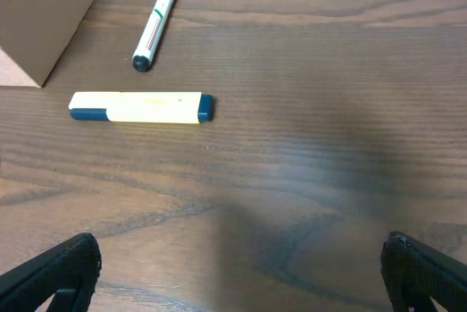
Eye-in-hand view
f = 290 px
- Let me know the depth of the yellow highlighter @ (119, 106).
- 22.8cm
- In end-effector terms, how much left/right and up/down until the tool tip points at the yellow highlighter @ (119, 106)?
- left: 9.5cm, up: 0.7cm
